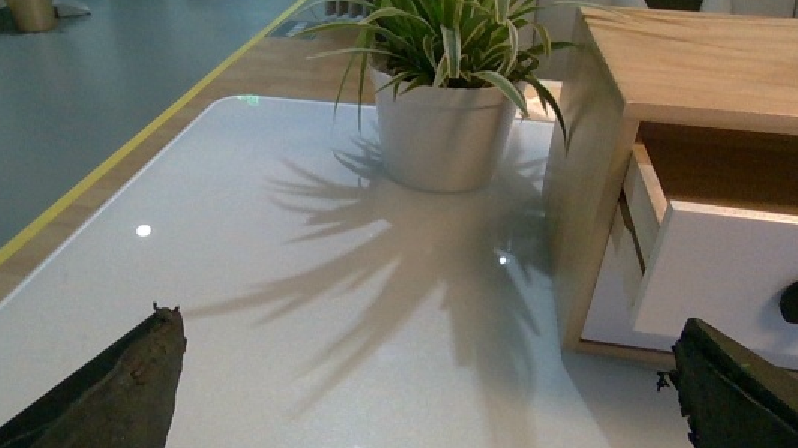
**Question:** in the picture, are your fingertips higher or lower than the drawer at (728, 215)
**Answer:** Lower.

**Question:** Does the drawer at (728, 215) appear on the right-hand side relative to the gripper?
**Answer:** Yes.

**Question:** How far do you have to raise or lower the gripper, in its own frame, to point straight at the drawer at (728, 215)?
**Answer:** Down by 2.8 inches.

